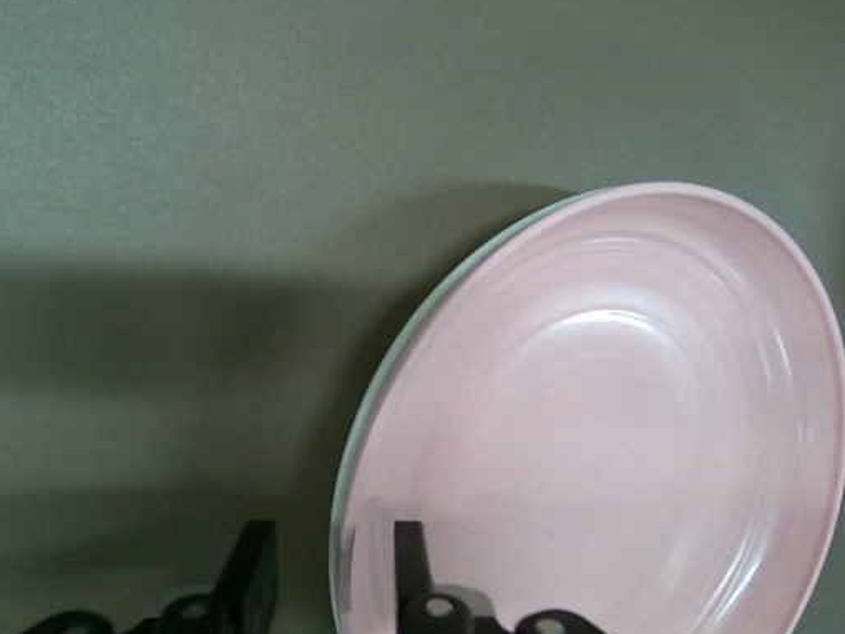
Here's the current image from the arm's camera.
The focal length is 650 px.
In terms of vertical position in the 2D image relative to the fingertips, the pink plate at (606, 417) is further up.
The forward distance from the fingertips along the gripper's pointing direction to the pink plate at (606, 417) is 55 mm.
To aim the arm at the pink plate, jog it 89 mm to the right and 23 mm up.
